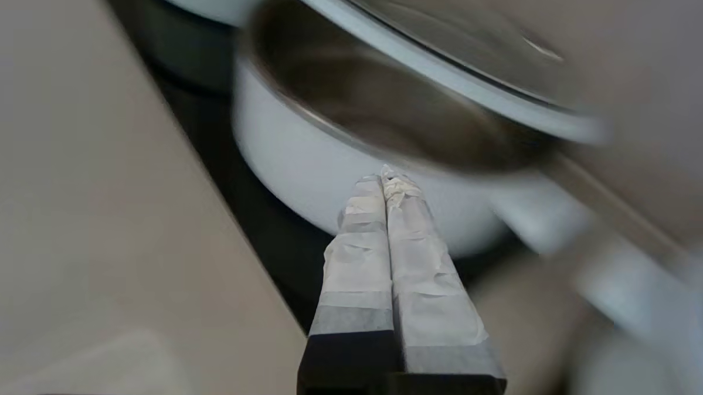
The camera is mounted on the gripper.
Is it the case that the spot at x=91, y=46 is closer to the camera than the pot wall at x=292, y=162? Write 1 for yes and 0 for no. 0
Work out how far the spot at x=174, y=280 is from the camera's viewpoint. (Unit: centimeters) 26.8cm
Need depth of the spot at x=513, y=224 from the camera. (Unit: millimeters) 298mm
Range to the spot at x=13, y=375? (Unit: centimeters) 20.4cm
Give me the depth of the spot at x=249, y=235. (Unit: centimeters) 31.1cm
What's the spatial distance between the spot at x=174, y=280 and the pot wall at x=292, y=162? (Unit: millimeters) 122mm
